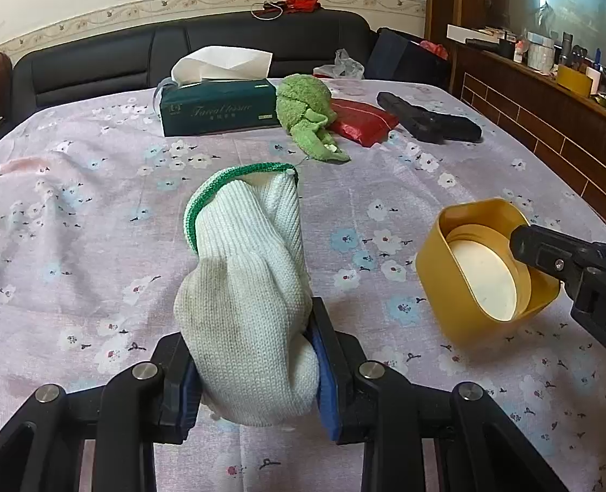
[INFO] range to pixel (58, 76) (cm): 106.5
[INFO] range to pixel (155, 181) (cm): 29.0
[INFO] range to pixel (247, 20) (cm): 115.2
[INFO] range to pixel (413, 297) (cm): 20.4
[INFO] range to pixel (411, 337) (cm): 18.1
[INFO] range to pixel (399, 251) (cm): 23.5
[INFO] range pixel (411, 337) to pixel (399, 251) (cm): 7.2
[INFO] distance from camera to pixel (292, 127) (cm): 35.7
